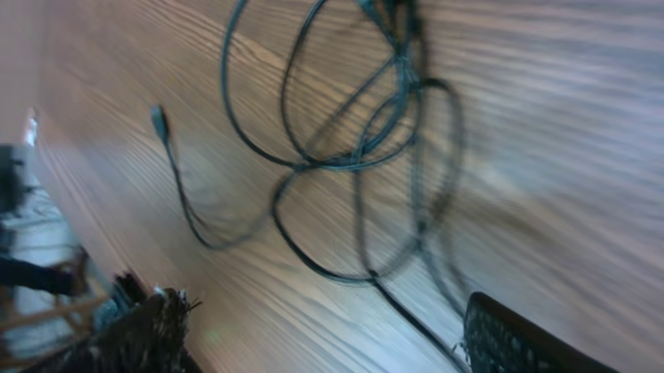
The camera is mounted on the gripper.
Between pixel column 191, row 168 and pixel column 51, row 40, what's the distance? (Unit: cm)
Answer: 45.0 cm
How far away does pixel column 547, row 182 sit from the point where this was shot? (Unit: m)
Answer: 0.199 m
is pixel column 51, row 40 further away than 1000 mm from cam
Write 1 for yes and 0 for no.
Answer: 0
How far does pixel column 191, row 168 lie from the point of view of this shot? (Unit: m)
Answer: 0.386 m
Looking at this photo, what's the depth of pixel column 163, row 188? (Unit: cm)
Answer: 42.0 cm
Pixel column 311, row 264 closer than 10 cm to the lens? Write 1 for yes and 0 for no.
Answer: 0
